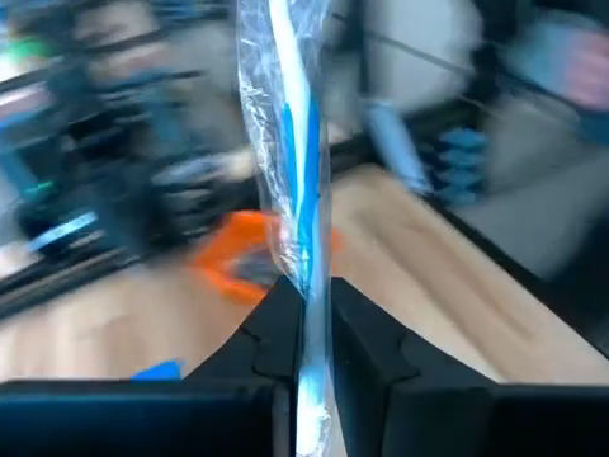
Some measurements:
Operator: From where the camera stands, is the spot at pixel (80, 405) or the spot at pixel (451, 98) closer?
Robot: the spot at pixel (80, 405)
Operator: What depth would a depth sensor at the camera report for the spot at pixel (267, 262)?
Robot: 49.0 cm
Operator: How far apart are the spot at pixel (132, 371) and the spot at pixel (500, 52) in real space, point to point?
Robot: 71.7 cm
Operator: does the camera sit more than 93 cm from the spot at pixel (435, 240)
Robot: no
